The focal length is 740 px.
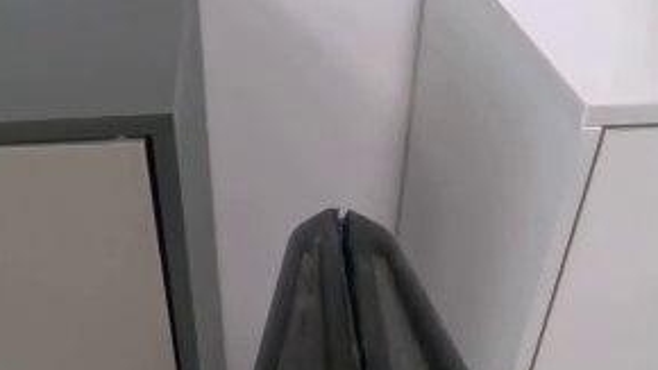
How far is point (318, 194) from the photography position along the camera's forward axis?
58.5 cm

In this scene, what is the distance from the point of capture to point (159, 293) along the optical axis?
11.35 inches

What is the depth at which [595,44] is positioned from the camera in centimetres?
29.8

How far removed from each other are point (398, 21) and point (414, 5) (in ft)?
0.05

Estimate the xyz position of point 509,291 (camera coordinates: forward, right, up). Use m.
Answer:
(0.345, 0.083, -0.050)

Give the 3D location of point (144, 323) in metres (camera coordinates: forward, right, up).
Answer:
(0.298, -0.076, -0.057)

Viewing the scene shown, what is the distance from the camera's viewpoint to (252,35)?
0.49m

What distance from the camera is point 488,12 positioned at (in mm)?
354

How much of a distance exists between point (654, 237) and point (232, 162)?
32.9 cm

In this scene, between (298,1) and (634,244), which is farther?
(298,1)

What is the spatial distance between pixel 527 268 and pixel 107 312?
0.18m

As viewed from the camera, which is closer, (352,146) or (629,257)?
(629,257)

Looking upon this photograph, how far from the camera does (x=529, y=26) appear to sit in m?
0.31

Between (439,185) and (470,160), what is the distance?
7.0 cm

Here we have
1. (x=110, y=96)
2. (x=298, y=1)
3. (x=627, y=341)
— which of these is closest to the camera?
(x=110, y=96)

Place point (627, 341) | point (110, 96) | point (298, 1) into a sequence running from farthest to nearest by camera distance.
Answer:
point (298, 1) > point (627, 341) > point (110, 96)

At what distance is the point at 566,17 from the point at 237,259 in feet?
1.23

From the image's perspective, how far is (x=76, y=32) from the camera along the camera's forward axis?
0.31 m

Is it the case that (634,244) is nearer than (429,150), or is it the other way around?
(634,244)

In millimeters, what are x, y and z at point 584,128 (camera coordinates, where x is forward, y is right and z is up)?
(259, 86, 18)

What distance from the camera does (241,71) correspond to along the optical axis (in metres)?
0.51

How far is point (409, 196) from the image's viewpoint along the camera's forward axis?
56.0cm

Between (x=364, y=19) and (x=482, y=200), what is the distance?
0.17m
